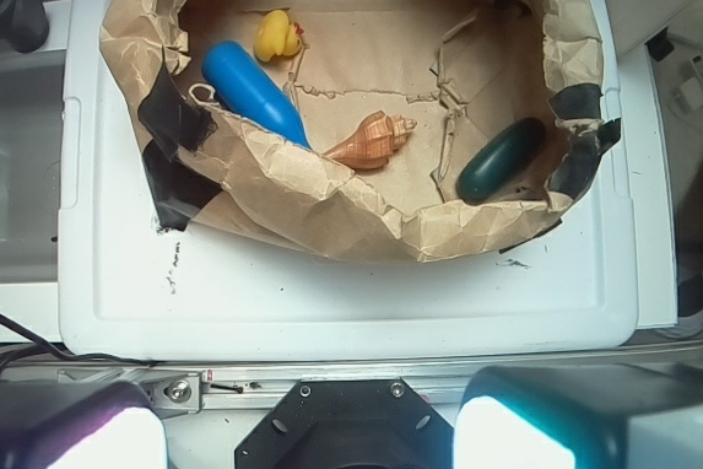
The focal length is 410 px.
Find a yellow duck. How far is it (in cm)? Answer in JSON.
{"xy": [285, 44], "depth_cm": 27.6}
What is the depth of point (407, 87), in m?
0.284
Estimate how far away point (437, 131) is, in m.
0.281
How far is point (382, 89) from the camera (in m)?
0.284
